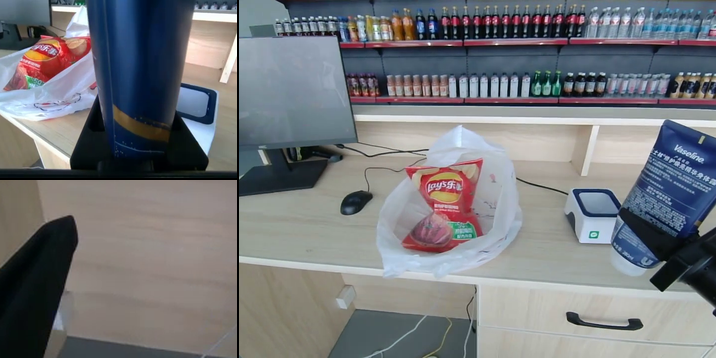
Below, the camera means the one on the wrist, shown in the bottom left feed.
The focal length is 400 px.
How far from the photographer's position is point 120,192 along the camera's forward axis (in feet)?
3.193

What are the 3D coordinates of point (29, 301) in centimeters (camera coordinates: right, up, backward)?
(-2.0, -0.7, -9.8)

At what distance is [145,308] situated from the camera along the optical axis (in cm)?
121.9

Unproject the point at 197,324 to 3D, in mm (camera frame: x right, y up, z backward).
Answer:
(240, -171, -1189)

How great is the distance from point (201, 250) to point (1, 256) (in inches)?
18.66

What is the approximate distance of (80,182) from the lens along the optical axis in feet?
3.235

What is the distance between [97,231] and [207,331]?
0.455 m

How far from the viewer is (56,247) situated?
0.384 ft

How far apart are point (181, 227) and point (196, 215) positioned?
5.1 cm

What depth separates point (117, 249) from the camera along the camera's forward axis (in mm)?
1094

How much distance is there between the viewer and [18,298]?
96mm

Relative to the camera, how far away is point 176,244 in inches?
40.43

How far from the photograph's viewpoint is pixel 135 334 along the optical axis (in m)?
1.311

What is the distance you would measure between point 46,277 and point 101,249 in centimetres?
100.1

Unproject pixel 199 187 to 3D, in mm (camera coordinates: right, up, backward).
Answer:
(189, 189, -901)

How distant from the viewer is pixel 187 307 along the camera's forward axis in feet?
3.799
